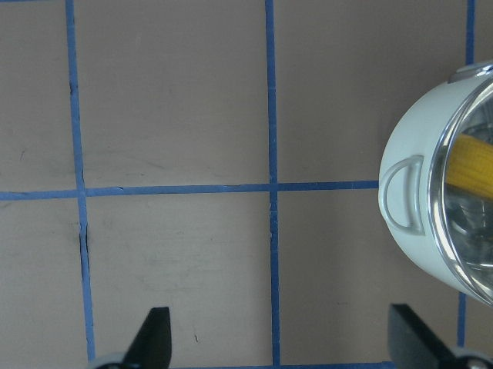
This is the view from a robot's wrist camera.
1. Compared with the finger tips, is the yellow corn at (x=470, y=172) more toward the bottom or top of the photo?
top
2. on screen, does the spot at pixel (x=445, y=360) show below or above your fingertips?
below
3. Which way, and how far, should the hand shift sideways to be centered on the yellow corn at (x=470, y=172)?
20.5 cm right
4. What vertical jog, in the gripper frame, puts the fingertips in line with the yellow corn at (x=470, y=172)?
5.0 cm up
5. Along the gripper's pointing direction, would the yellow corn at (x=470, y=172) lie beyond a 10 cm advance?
yes
